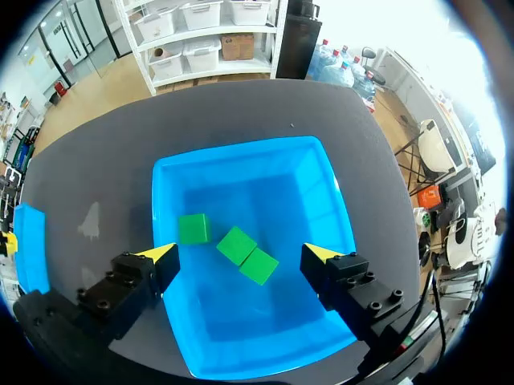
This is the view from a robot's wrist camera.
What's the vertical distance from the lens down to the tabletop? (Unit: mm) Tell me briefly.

The camera is at 204 mm.

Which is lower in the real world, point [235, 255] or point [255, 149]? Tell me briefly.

It's point [235, 255].

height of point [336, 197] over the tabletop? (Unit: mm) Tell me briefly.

Its height is 68 mm.

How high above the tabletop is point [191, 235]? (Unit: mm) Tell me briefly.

It's 24 mm up.

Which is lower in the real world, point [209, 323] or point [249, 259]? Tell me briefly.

It's point [209, 323].

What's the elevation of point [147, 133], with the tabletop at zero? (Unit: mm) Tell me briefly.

Its height is 0 mm.

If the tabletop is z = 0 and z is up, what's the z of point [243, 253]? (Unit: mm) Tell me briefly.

Its height is 38 mm.

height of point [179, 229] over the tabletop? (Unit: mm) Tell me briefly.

It's 25 mm up.

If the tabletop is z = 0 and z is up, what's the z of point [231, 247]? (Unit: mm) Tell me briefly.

It's 39 mm up.

